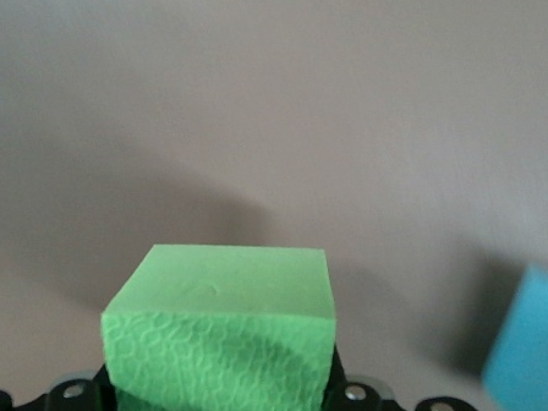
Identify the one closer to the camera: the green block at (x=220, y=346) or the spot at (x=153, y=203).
green block at (x=220, y=346)
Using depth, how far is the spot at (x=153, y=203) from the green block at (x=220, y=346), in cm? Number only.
11.1
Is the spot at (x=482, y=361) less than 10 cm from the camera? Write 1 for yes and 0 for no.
0
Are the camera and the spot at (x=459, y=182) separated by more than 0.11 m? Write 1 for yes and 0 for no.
1
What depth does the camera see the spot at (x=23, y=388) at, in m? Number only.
0.226
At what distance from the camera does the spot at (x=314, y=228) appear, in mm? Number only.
214
